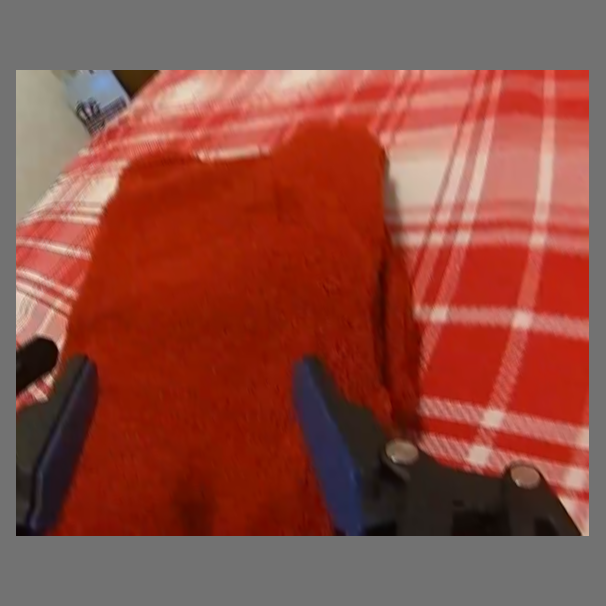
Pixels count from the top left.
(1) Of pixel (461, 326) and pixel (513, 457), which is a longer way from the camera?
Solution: pixel (461, 326)
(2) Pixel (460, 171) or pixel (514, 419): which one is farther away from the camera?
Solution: pixel (460, 171)
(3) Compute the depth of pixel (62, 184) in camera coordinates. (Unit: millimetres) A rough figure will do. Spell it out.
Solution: five hundred thirty millimetres
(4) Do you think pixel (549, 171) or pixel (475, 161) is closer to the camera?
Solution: pixel (549, 171)
